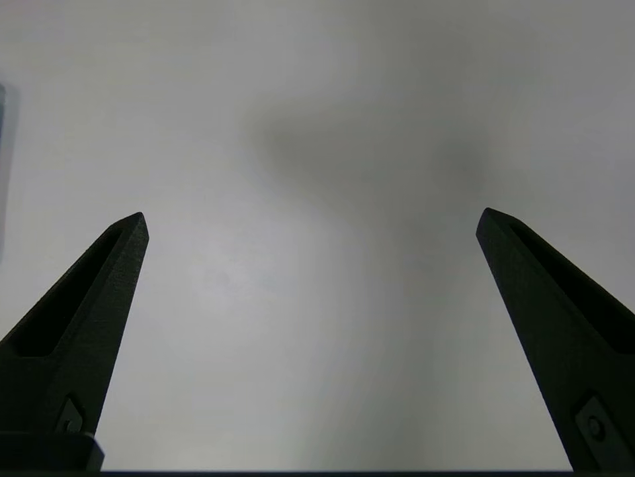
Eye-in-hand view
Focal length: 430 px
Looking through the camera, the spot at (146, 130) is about 258 millimeters away.
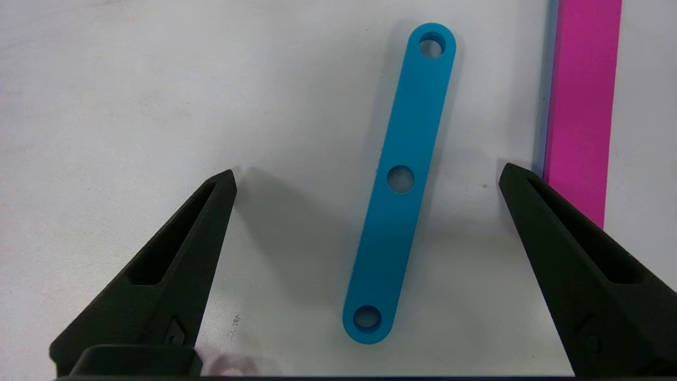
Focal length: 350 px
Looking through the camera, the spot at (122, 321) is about 68 millimeters away.
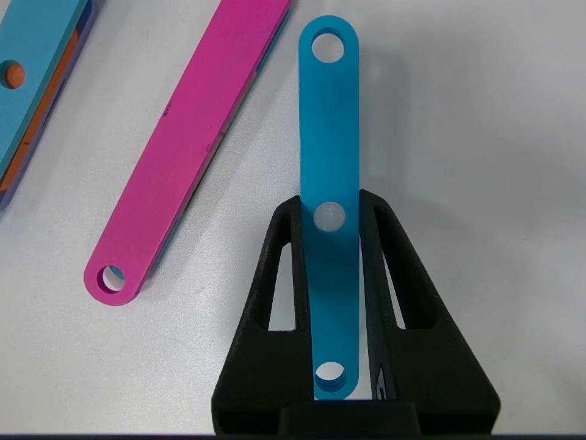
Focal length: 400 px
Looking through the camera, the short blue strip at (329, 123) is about 125 millimeters away.
